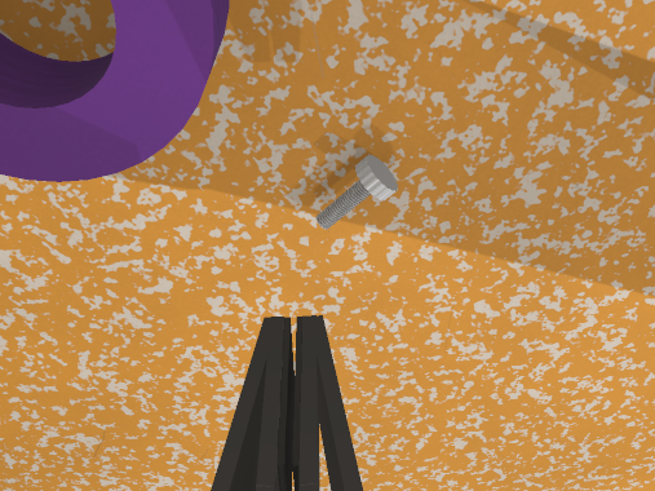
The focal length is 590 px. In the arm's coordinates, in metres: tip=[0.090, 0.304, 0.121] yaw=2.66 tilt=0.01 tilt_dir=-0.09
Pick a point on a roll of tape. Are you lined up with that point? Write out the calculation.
Roll of tape: at (62, 101)
Spot straight below the gripper: (302, 188)
Gap right in the picture ≈ -0.038 m
Gap up in the picture ≈ 0.031 m
Picture right, in the arm's axes = (cos(yaw), sin(yaw)) = (cos(2.66), sin(2.66)) = (-0.886, 0.463)
Picture up, in the arm's axes = (-sin(yaw), cos(yaw)) = (-0.463, -0.886)
Move = gap right × picture right + gap up × picture up = -0.038 × (-0.886, 0.463) + 0.031 × (-0.463, -0.886) = (0.019, -0.045) m
Goal = tip + move = (0.090, 0.304) + (0.019, -0.045) = (0.109, 0.259) m
Distance to move = √(0.019² + (-0.045)²) = 0.049 m
Lined up (within 0.02 m)? 0.049 ≥ 0.02, so no
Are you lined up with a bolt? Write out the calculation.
Bolt: at (368, 184)
Spot straight below the gripper: (302, 188)
Gap right in the picture ≈ 0.014 m
Gap up in the picture ≈ 0.007 m
Picture right, in the arm's axes = (cos(yaw), sin(yaw)) = (cos(2.66), sin(2.66)) = (-0.886, 0.463)
Picture up, in the arm's axes = (-sin(yaw), cos(yaw)) = (-0.463, -0.886)
Move = gap right × picture right + gap up × picture up = 0.014 × (-0.886, 0.463) + 0.007 × (-0.463, -0.886) = (-0.016, 0.000) m
Goal = tip + move = (0.090, 0.304) + (-0.016, 0.000) = (0.074, 0.304) m
Distance to move = √((-0.016)² + 0.000²) = 0.016 m
Lined up (within 0.02 m)? 0.016 < 0.02, so yes
